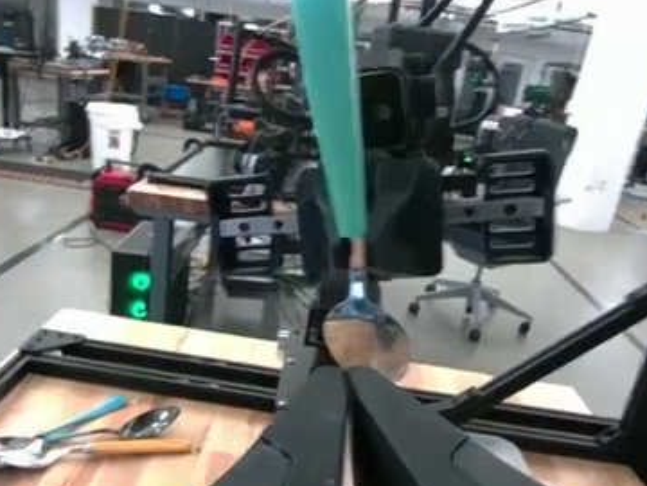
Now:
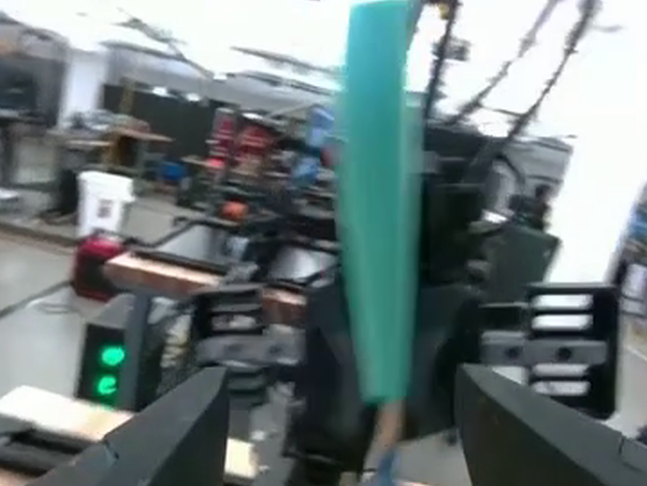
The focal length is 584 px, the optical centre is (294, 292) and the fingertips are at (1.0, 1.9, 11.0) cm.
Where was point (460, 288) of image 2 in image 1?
[422, 160]
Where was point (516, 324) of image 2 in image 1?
[473, 190]
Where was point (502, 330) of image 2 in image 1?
[462, 195]
